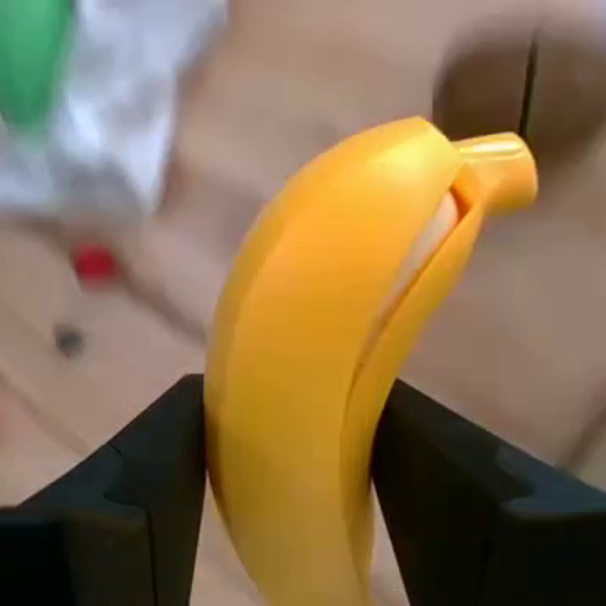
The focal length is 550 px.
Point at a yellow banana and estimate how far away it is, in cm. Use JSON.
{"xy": [359, 241], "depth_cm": 7.9}
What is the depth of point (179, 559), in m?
0.076
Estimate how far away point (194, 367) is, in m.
0.298
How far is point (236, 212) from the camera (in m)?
0.291
